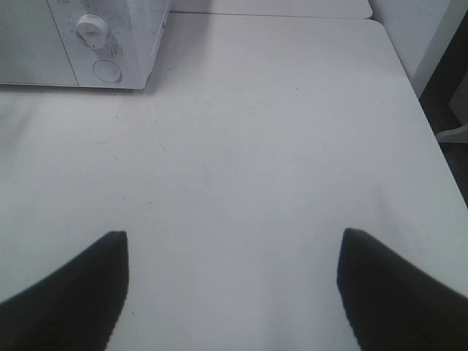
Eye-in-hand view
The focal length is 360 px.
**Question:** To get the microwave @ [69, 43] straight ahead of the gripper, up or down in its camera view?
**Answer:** up

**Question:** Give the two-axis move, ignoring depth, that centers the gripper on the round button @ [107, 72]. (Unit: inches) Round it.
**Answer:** left 6, up 0

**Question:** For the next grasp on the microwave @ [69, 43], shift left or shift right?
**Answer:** left

